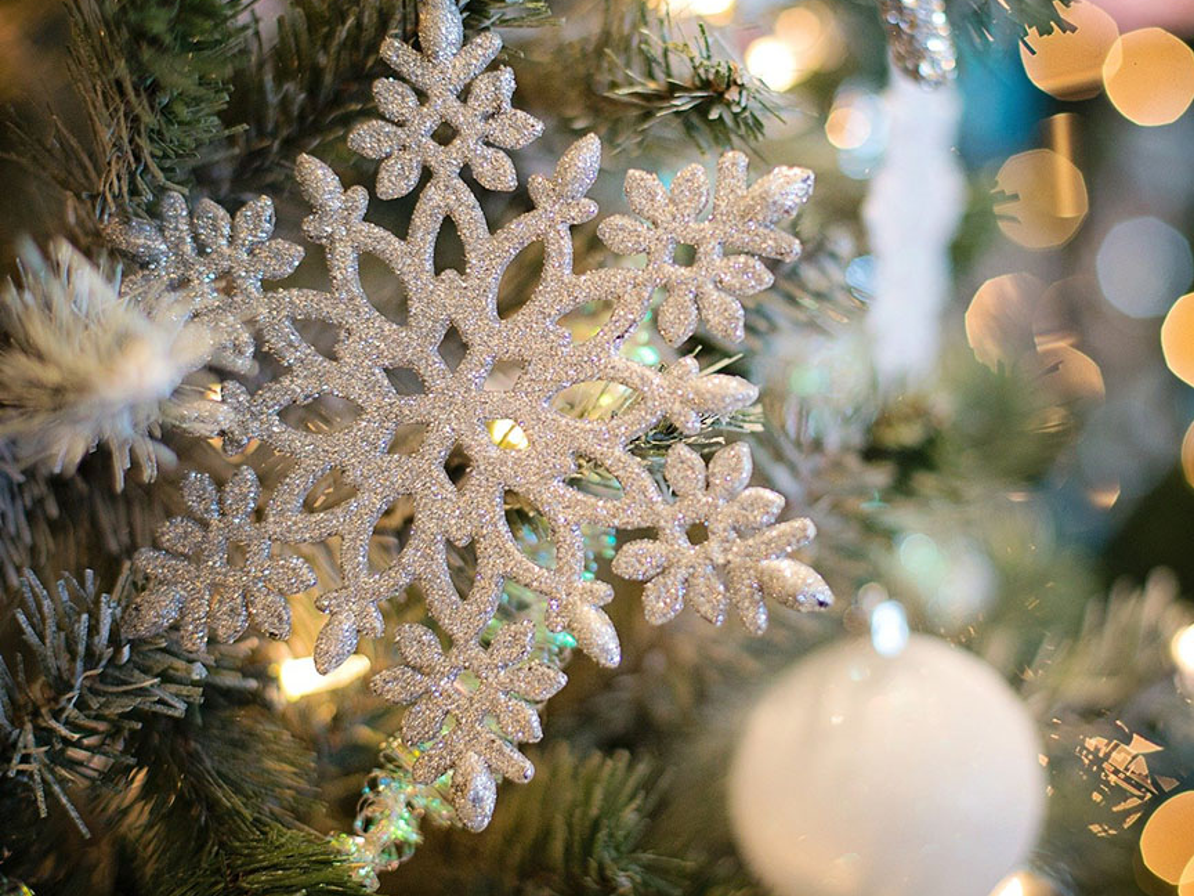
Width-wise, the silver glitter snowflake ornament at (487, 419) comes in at 10.0 centimeters.
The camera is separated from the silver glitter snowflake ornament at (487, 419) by 18.9 centimeters.
